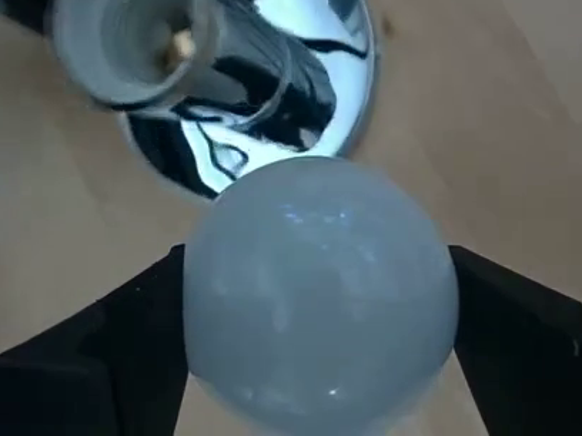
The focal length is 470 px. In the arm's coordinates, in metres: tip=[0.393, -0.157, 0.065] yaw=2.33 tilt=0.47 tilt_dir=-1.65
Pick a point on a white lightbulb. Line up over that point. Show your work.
White lightbulb: pixel (313, 278)
Going straight down, the gripper lands at: (319, 260)
Error right in the picture ≈ 0.005 m
Error up in the picture ≈ 0.002 m
Picture right, in the arm's axes = (cos(yaw), sin(yaw)) = (cos(2.33), sin(2.33)) = (-0.688, 0.725)
Picture up, in the arm's axes = (-sin(yaw), cos(yaw)) = (-0.725, -0.688)
Move = error right × picture right + error up × picture up = 0.005 × (-0.688, 0.725) + 0.002 × (-0.725, -0.688) = (-0.005, 0.002) m
Goal = tip + move = (0.393, -0.157) + (-0.005, 0.002) = (0.388, -0.155) m
Distance to move = √((-0.005)² + 0.002²) = 0.005 m
Lined up before moving (within 0.02 m)? 0.005 < 0.02, so yes
